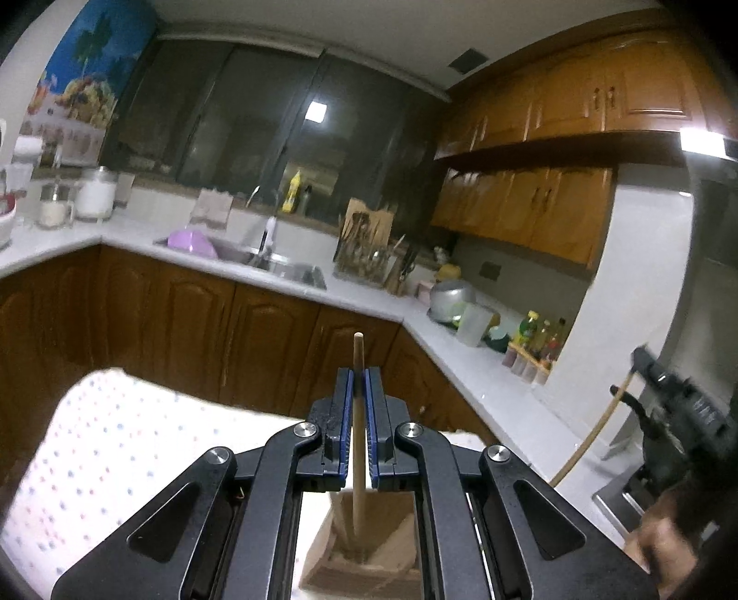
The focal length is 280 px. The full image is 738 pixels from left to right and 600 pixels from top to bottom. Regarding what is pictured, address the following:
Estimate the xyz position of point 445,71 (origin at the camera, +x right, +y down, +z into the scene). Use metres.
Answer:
(0.574, -1.477, 1.298)

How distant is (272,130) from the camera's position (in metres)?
1.504

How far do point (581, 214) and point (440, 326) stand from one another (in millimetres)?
799

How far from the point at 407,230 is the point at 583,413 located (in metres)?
1.516

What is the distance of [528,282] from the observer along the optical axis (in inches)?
48.41

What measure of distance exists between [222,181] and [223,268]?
2.853 feet

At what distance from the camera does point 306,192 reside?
60.27 inches

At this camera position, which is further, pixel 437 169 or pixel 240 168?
pixel 437 169

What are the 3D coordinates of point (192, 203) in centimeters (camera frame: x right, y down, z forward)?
(-94.3, -57.9, 138.6)

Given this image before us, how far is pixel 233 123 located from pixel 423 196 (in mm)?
1365

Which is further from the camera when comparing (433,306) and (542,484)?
(433,306)

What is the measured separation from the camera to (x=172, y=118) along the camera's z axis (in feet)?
4.282

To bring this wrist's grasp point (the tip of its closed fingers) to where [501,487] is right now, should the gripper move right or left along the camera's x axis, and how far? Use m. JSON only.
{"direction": "right", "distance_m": 0.034}

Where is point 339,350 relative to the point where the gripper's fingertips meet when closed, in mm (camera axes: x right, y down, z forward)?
(-68, 168, 1097)

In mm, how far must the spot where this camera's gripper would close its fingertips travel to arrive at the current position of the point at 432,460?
71

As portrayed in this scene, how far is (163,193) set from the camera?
1323mm

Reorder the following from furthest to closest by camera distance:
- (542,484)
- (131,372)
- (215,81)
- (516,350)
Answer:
(215,81)
(131,372)
(516,350)
(542,484)

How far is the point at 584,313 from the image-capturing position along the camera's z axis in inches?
27.41

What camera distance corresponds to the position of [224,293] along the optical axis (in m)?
1.051

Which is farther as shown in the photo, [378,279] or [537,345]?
[378,279]

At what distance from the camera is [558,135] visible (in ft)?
2.260

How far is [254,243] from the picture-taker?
59.92 inches

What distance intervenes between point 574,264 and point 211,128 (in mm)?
2064

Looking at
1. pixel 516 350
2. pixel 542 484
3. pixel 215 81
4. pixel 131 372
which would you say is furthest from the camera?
pixel 215 81

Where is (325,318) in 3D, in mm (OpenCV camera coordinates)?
(-121, 63, 1170)

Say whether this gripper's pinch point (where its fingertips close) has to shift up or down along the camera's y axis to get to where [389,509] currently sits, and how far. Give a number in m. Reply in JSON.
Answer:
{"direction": "down", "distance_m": 0.156}

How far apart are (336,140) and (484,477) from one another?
6.195ft
